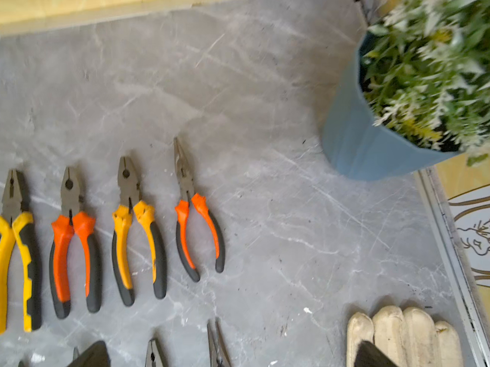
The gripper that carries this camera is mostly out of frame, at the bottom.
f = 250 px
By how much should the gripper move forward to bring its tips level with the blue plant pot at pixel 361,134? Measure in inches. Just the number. 7.3
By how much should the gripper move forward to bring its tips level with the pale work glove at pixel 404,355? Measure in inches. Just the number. 5.0
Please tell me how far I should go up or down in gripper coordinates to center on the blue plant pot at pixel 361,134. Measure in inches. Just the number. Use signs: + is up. 1.7
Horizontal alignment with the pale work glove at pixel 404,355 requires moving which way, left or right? right
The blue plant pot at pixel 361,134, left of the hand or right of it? right
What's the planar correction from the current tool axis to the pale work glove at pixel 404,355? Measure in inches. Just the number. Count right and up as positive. (7.9, -6.9)
